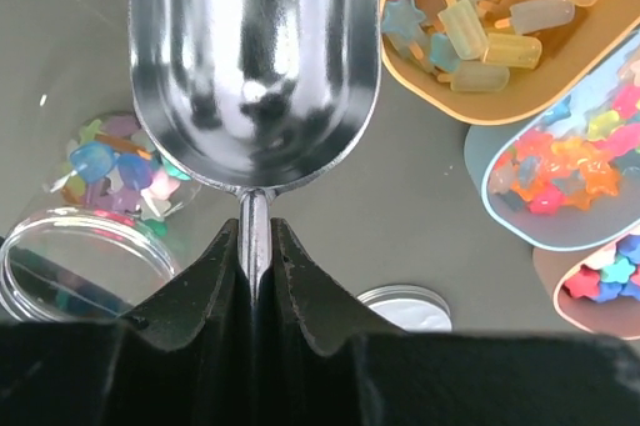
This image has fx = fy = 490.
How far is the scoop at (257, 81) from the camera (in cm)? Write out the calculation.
Real span: about 5.7 cm
Opposite edges: (133, 81), (379, 81)
Span in pixels = 379 - 133 = 246 px
Distance = focal length * real span / span in pixels = 490 * 5.7 / 246 = 11.4 cm
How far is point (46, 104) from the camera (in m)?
0.281
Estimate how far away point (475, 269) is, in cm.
35.4
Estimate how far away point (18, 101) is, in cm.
28.0
